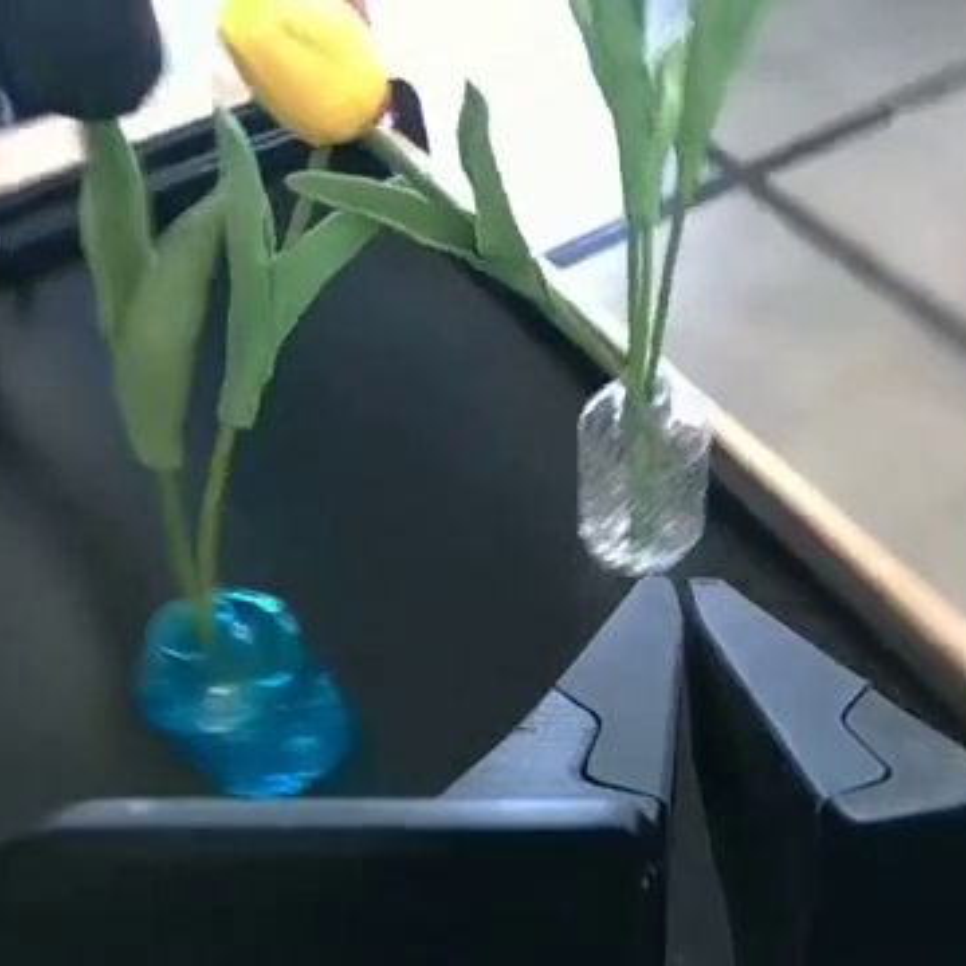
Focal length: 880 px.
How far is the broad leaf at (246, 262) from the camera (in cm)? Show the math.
True size: about 9.0 cm
Edges: (246, 135), (248, 427)
Size in pixels = sqrt((248 - 246)^2 + (427 - 135)^2) = 292 px
Distance from the camera = focal length * true size / size in pixels = 880 * 9.0 / 292 = 27.1 cm
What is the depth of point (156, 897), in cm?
3.4
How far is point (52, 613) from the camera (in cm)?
44.3
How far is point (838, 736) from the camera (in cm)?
6.6
